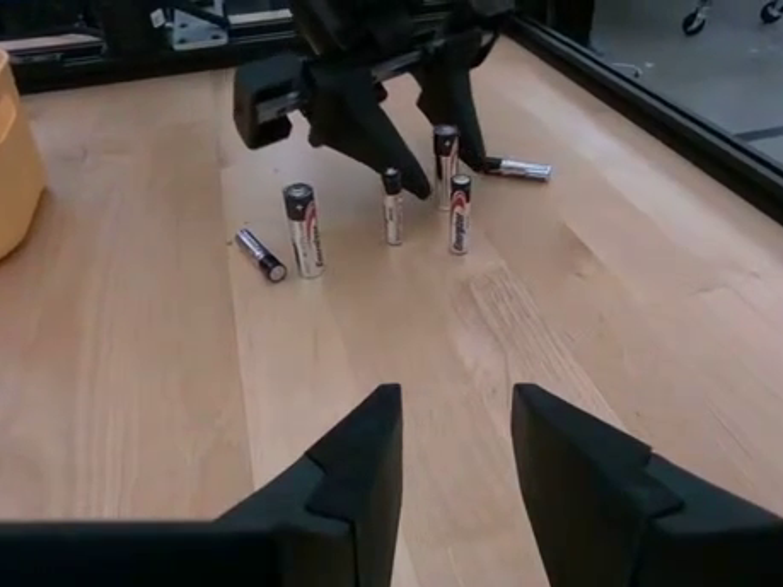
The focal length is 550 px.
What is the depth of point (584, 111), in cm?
42.7
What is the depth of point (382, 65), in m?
0.31
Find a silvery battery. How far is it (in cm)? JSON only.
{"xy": [446, 135], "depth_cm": 29.6}
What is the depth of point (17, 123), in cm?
32.1
